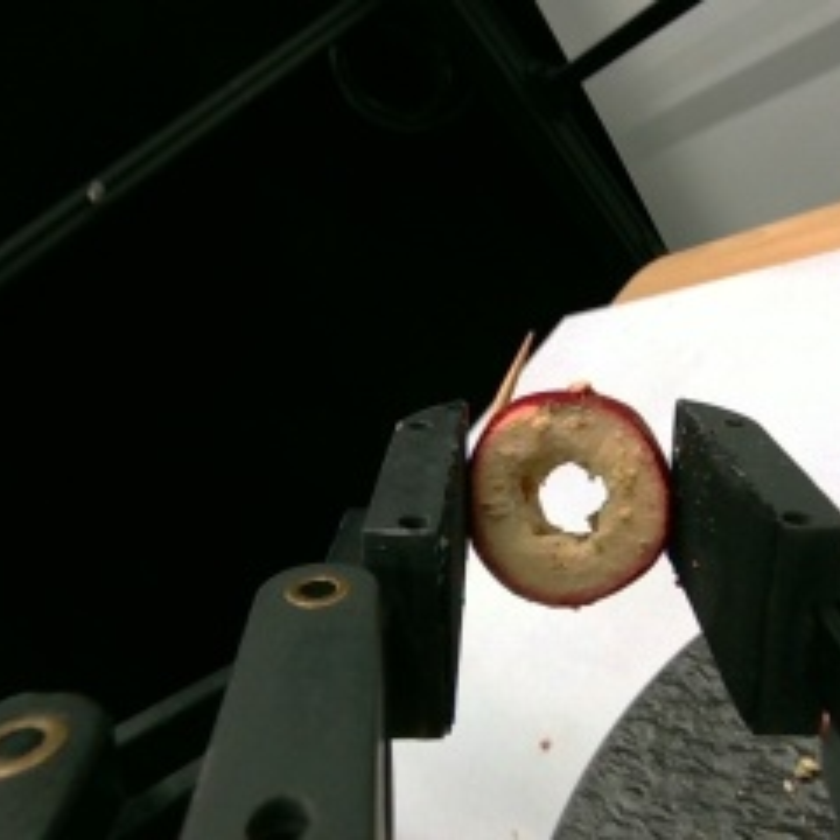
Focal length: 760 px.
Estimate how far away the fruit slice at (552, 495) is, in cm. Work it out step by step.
Actual span ≈ 2.3 cm
Endpoints: (475, 500), (667, 490)
Apparent span = √((667 - 475)² + (500 - 490)²) = 192 px
Depth = focal length × actual span / apparent span = 760 × 2.3 / 192 = 9.1 cm
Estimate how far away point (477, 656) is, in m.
0.34
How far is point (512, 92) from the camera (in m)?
1.37
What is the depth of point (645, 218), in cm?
151.1
